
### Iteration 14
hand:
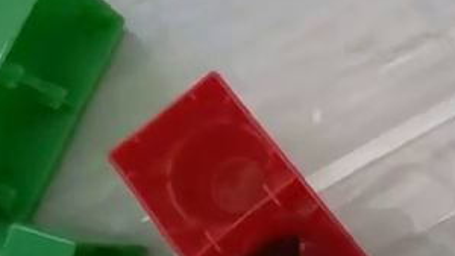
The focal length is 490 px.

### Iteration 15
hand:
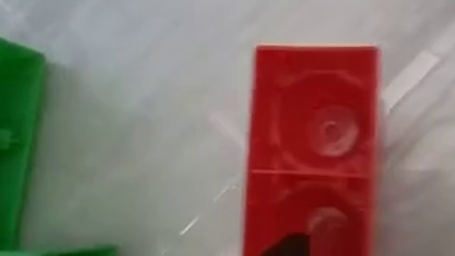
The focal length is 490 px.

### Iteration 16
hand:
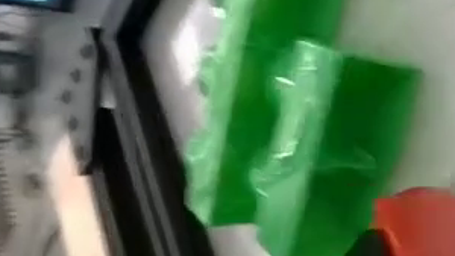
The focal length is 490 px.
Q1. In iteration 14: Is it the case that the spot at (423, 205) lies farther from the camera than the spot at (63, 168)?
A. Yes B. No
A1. B

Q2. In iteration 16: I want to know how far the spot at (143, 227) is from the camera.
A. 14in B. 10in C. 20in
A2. B

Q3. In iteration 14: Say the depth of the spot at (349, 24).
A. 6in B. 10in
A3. A

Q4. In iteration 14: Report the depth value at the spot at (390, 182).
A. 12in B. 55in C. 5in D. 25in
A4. C

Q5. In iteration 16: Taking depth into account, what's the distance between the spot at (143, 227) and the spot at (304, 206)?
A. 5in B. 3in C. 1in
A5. A

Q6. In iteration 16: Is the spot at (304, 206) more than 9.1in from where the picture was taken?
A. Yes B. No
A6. B

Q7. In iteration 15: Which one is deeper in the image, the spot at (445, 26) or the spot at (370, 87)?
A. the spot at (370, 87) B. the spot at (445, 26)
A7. B

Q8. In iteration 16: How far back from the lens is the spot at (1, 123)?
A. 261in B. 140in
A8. B

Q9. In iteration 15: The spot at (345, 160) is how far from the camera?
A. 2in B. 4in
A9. B

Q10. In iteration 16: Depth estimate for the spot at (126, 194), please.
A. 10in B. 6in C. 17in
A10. A

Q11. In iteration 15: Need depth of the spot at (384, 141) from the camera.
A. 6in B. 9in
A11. A

